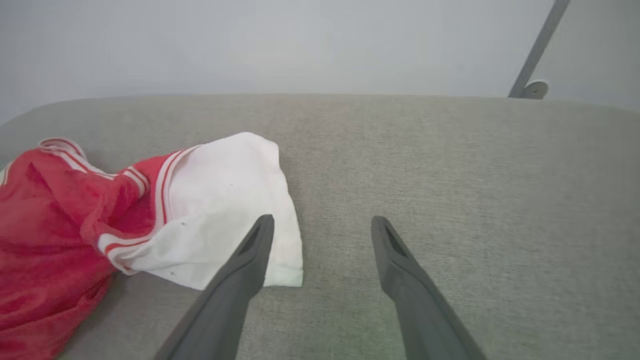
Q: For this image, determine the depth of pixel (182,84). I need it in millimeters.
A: 540 mm
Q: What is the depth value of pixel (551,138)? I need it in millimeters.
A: 236 mm
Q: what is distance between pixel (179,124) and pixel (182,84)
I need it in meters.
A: 0.297 m
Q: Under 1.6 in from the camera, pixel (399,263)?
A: no
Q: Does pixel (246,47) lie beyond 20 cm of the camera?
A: yes
